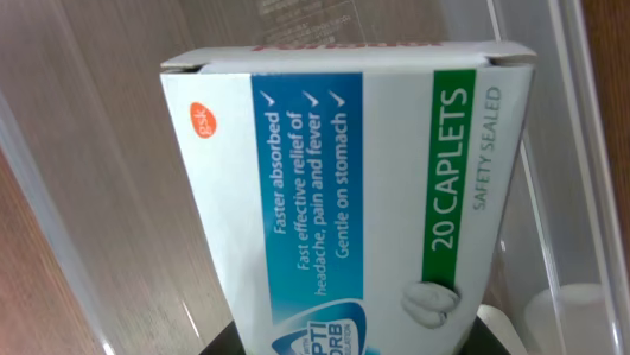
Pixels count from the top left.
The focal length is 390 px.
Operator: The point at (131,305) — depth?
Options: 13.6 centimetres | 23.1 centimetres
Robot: 23.1 centimetres
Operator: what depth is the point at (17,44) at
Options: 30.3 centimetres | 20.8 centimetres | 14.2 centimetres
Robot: 20.8 centimetres
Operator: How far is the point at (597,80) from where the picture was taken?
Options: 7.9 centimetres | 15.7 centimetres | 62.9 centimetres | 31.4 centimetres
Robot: 15.7 centimetres
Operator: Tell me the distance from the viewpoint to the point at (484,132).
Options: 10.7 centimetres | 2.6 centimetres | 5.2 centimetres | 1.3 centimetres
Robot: 5.2 centimetres
